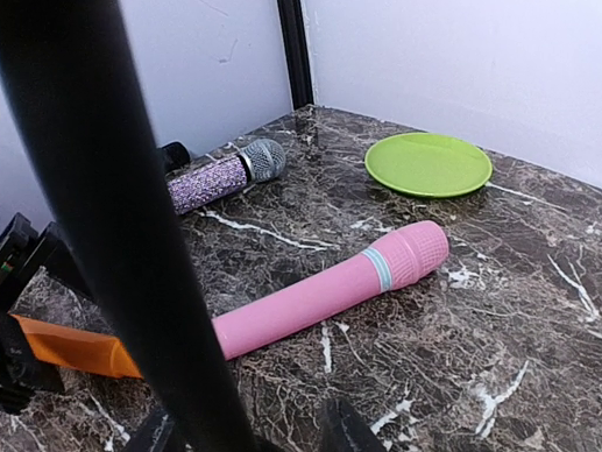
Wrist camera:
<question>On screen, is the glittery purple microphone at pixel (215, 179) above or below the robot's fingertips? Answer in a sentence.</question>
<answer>In the image, the glittery purple microphone at pixel (215, 179) is above the robot's fingertips.</answer>
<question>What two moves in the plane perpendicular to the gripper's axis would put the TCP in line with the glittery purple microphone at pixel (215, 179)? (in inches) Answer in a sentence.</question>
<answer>Move 1.6 in left and 2.7 in down.</answer>
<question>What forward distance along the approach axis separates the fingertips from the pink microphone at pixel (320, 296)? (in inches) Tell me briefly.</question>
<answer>Roughly 6.4 in.</answer>
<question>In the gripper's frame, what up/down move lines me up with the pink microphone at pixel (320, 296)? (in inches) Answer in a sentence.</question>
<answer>Shift 3.3 in down.</answer>
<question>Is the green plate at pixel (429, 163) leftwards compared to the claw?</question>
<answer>nope</answer>
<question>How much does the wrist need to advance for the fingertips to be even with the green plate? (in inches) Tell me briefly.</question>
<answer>Around 14.2 in forward.</answer>
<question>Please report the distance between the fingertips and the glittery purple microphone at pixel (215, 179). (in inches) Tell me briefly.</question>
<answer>Around 14.1 in, I'd say.</answer>
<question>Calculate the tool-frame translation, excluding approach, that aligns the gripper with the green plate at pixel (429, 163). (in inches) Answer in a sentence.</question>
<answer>The gripper should go 8.2 in right and 1.9 in down.</answer>
